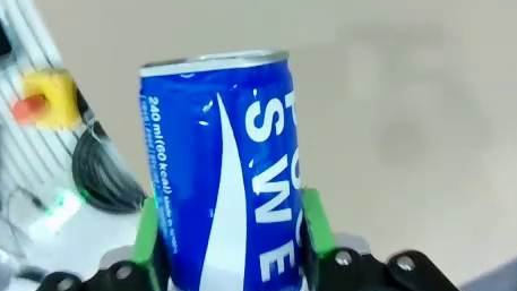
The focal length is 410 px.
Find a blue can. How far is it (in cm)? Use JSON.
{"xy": [217, 112], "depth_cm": 11.0}
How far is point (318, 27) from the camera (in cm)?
33.0
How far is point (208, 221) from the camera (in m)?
0.117
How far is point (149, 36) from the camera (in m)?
0.357
